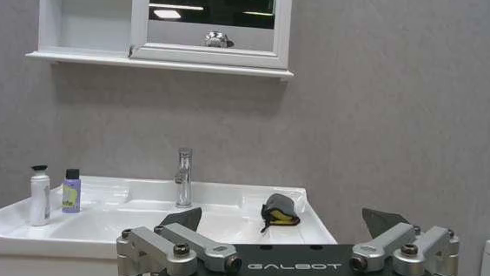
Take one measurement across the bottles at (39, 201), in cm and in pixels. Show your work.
Real span ≈ 15.0 cm
Edge pixels: (39, 165), (39, 225)
Span in pixels = 225 - 165 = 60 px
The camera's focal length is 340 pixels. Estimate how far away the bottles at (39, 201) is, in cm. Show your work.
Depth = focal length × real span / span in pixels = 340 × 15.0 / 60 = 85.0 cm
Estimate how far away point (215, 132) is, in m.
1.166
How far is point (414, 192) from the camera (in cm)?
121.6
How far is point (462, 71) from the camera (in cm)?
119.8
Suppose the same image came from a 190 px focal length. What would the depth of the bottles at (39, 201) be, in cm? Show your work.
Depth = focal length × real span / span in pixels = 190 × 15.0 / 60 = 47.5 cm
